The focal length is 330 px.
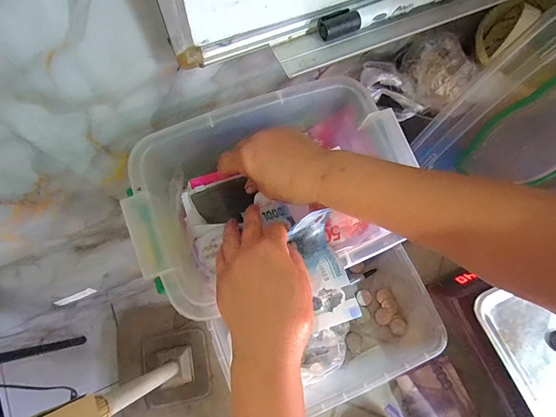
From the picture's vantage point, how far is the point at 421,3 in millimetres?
319

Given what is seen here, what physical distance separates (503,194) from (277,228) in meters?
0.185

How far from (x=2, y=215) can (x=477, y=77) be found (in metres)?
0.603

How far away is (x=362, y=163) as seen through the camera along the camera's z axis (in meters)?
0.299

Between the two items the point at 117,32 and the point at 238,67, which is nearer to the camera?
the point at 117,32

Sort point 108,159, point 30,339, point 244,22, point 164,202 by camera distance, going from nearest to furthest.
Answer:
point 244,22
point 164,202
point 108,159
point 30,339

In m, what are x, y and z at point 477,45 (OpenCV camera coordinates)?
(0.272, -0.223, 0.449)

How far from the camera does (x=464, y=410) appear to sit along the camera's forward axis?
418mm

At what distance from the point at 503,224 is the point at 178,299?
276mm

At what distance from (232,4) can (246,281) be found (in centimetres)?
22.1

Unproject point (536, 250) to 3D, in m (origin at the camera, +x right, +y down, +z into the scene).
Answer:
(0.178, 0.029, 0.227)

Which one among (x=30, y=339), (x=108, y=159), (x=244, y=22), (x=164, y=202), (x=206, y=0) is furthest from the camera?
(x=30, y=339)

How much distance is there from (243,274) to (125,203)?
0.138 m

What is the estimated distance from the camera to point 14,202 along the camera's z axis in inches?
15.40

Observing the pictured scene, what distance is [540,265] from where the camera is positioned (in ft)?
0.736

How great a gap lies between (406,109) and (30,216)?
0.519m

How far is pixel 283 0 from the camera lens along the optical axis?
0.916 feet

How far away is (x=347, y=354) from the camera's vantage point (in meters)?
0.446

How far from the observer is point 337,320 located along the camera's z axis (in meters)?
0.303

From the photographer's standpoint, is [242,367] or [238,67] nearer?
[242,367]

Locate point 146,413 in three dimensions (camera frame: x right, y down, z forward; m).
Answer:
(-0.397, 0.618, 0.995)

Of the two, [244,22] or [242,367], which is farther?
[244,22]

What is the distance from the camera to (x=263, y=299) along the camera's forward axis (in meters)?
0.263
